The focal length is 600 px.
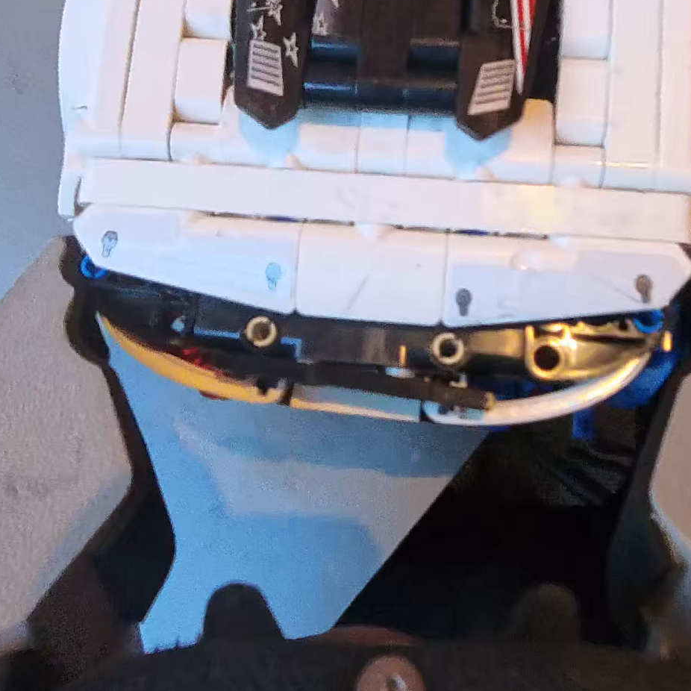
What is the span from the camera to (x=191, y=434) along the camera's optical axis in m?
0.185

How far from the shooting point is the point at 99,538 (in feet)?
0.234

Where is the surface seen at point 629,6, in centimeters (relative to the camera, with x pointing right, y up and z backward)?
(5.0, 6.0, -9.5)

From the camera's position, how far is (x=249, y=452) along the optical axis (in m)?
0.183

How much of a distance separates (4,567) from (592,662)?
5.9 cm

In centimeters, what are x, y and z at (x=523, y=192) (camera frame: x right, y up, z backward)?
(3.1, 2.7, -9.9)

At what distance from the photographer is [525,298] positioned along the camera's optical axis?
100 millimetres

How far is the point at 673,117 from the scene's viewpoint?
0.306 ft

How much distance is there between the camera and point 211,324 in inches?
4.44

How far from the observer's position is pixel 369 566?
178mm

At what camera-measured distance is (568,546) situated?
8.56 inches

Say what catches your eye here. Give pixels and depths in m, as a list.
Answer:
- chrome strip (556, 399): 0.110 m
- lego car (402, 55): 0.095 m

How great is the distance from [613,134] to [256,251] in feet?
0.214
